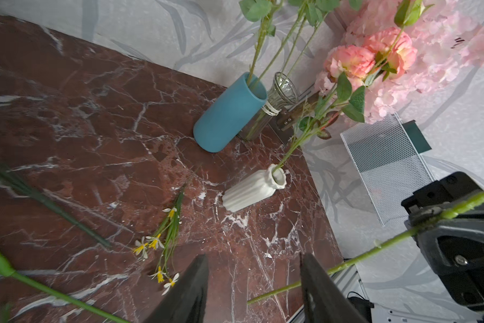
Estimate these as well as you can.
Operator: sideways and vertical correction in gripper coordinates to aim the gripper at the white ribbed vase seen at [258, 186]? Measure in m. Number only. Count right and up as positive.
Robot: [0.008, -0.132]
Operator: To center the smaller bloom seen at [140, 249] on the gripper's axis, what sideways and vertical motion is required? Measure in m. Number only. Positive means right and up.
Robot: [-0.201, -0.186]
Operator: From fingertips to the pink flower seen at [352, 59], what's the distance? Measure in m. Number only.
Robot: 0.283
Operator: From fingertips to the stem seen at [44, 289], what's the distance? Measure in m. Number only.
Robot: 0.334
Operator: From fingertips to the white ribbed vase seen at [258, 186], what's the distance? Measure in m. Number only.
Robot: 0.289
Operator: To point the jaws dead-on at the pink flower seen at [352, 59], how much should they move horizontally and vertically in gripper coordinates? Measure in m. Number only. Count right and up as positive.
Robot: [0.139, 0.092]
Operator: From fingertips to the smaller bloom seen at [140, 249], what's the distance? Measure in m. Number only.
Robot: 0.315
